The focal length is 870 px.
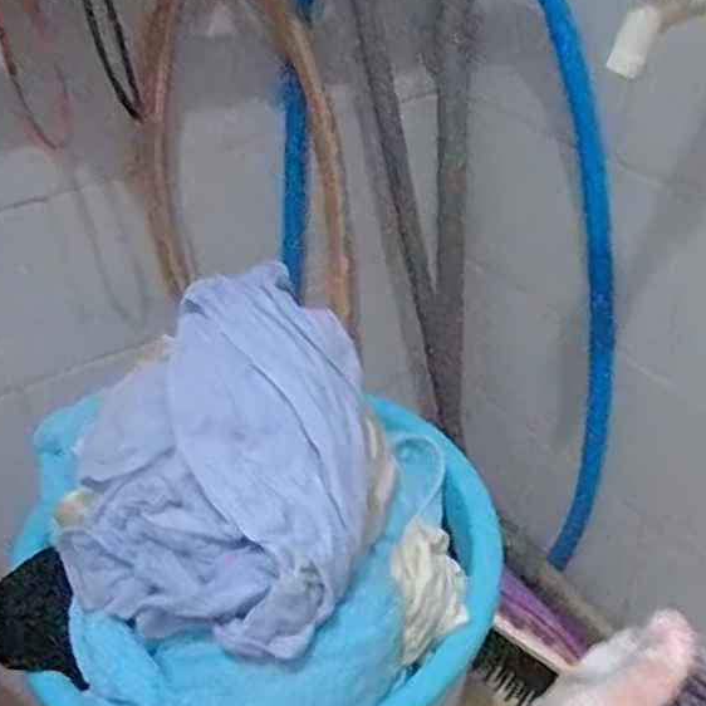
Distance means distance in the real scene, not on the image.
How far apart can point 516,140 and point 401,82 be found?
11.4 cm

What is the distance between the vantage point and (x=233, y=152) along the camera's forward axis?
728mm

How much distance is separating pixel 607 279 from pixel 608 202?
6.2 cm

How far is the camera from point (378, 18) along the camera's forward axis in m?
0.69

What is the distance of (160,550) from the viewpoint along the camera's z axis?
47.3cm

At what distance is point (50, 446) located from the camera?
65.4 cm

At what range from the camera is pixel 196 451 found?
476 mm

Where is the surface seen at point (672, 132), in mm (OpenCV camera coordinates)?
(210, -144, 599)

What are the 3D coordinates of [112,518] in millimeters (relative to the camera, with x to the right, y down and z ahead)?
(-141, 97, 503)

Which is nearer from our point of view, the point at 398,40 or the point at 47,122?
the point at 47,122

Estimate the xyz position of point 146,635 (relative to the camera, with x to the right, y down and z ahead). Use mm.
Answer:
(-121, 166, 497)

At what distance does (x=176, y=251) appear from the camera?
2.483 ft

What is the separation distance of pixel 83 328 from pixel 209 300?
251 millimetres

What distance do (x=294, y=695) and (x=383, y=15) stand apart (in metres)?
0.50

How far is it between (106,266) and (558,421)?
1.537 ft

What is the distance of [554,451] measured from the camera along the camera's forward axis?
35.82 inches

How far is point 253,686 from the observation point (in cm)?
47.5

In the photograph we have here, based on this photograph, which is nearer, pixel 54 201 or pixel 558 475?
pixel 54 201

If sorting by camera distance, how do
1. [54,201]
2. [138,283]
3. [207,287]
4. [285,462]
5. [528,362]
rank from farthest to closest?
[528,362] > [138,283] > [54,201] > [207,287] > [285,462]

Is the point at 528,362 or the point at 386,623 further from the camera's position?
the point at 528,362

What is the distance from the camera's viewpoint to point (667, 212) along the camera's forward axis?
24.75 inches

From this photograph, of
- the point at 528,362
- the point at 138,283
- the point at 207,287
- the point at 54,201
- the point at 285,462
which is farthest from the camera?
the point at 528,362

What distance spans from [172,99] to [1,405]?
296 mm
